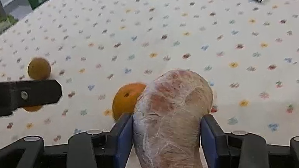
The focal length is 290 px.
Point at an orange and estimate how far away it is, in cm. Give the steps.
Position in the image: (124, 101)
Edges: (115, 120), (134, 82)
Size in pixels = √((134 − 115)² + (120 − 82)²) = 42 px
Real size ≈ 3.3 cm
Depth = focal length × real size ÷ size in pixels = 290 × 3.3 ÷ 42 = 22.8 cm
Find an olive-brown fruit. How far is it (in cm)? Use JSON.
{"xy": [38, 68], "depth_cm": 29.7}
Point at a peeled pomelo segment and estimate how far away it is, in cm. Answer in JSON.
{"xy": [173, 136], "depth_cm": 12.1}
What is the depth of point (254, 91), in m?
0.239
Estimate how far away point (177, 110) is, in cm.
12.8
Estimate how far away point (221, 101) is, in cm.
23.7
